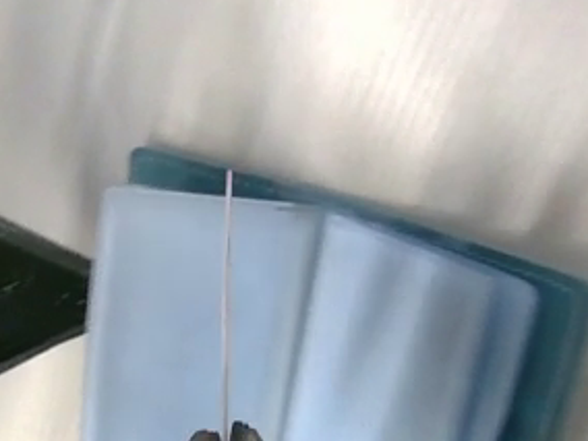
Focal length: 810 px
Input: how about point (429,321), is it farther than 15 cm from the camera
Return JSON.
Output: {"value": true}
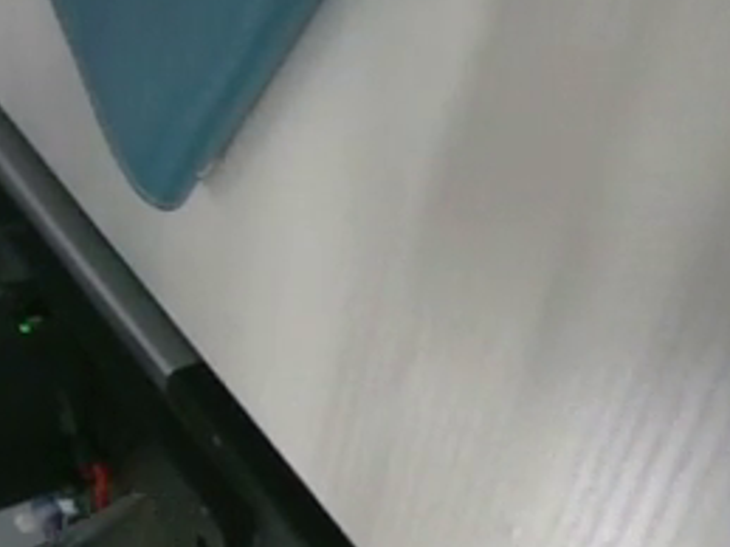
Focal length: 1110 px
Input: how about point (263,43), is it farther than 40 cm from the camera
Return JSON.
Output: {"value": false}
